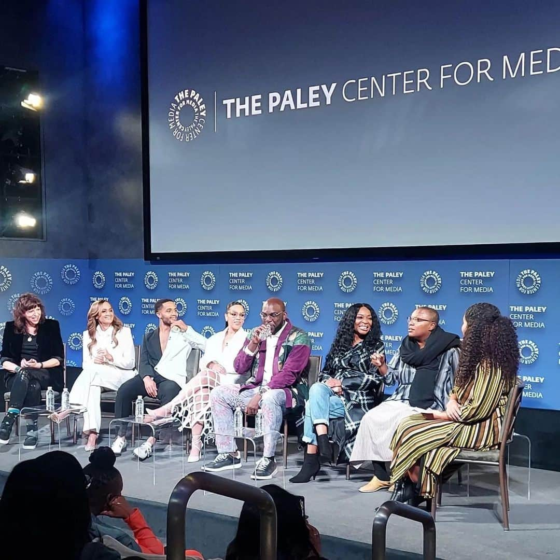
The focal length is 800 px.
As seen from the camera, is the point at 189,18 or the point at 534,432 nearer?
the point at 534,432

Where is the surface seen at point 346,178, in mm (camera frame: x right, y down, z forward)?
(510, -782, 6184)

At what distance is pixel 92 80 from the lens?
7.83m

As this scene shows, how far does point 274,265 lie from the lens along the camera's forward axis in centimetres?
663

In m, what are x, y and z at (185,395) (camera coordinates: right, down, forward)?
(-0.67, 0.82, 5.70)

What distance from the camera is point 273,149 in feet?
21.6

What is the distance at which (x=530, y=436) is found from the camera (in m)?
5.41

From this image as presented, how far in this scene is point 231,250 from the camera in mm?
6855

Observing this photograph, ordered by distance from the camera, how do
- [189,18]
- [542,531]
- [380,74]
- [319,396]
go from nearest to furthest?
[542,531] < [319,396] < [380,74] < [189,18]

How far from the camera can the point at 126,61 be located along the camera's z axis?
7.57 metres

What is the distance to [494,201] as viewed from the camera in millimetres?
5457

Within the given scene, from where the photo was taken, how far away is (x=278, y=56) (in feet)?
21.4

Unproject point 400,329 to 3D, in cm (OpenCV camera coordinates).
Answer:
(89, 37, 596)

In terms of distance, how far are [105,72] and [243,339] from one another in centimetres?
336

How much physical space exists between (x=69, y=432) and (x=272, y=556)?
17.5ft

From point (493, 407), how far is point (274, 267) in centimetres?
276

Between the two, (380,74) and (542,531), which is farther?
(380,74)

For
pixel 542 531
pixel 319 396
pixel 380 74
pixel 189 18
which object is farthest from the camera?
pixel 189 18

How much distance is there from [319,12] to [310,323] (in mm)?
2435

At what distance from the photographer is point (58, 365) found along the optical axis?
6.31 meters

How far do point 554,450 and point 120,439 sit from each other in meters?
3.04

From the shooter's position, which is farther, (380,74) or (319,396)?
(380,74)

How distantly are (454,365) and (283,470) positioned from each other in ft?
4.27
